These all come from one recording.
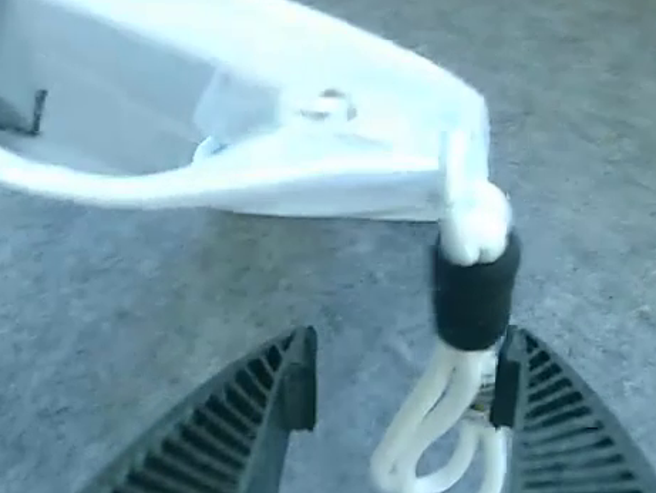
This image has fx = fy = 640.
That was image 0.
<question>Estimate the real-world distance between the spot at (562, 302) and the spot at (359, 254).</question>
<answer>My estimate is 9.0 centimetres.</answer>
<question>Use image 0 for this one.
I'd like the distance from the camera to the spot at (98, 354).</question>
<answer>Looks like 28.9 centimetres.</answer>
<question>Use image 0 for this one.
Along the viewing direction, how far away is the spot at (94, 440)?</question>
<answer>Its depth is about 26.2 centimetres.</answer>
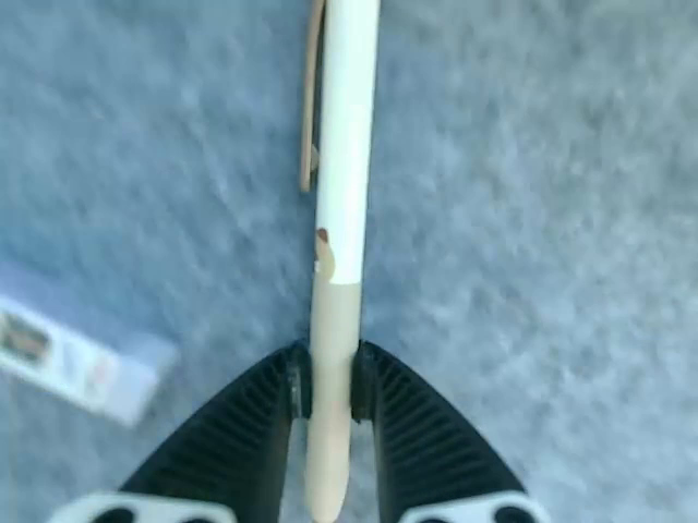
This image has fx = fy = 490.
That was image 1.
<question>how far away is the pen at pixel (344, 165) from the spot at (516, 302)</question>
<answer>5.6 centimetres or so.</answer>
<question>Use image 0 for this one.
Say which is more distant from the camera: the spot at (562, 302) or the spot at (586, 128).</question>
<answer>Probably the spot at (586, 128).</answer>
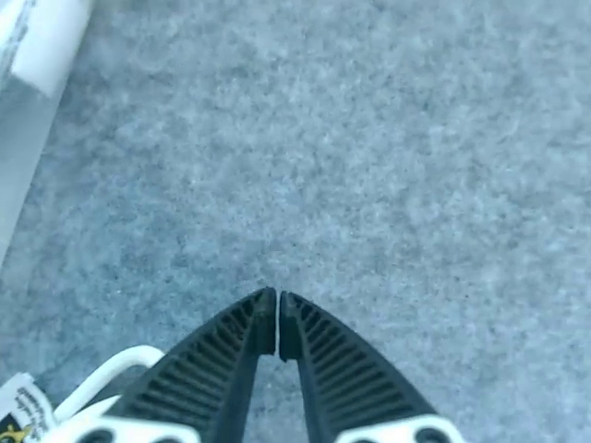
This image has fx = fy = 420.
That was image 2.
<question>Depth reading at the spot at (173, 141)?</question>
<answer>Depth: 14.8 centimetres.</answer>
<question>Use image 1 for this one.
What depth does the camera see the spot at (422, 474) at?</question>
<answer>About 8.4 centimetres from the camera.</answer>
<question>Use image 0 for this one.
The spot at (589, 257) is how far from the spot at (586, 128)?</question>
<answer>Roughly 7.7 centimetres.</answer>
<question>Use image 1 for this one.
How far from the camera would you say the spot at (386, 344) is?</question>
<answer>Around 12.6 centimetres.</answer>
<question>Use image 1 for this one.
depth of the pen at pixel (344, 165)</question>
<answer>Somewhere near 10.2 centimetres.</answer>
